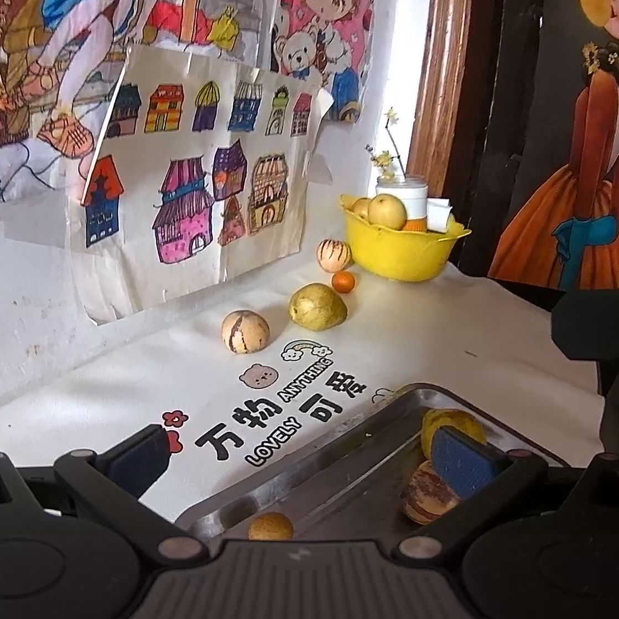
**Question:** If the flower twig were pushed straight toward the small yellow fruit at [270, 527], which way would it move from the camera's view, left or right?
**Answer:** Left

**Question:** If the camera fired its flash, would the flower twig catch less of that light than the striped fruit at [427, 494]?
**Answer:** Yes

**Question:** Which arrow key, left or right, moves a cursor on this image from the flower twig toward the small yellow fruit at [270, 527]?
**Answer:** Left

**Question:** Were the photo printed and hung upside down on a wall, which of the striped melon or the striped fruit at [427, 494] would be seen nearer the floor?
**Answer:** The striped melon

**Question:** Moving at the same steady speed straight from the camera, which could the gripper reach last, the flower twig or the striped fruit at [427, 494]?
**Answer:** The flower twig

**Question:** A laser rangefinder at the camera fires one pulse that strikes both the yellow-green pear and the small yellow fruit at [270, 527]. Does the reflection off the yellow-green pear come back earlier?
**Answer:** No

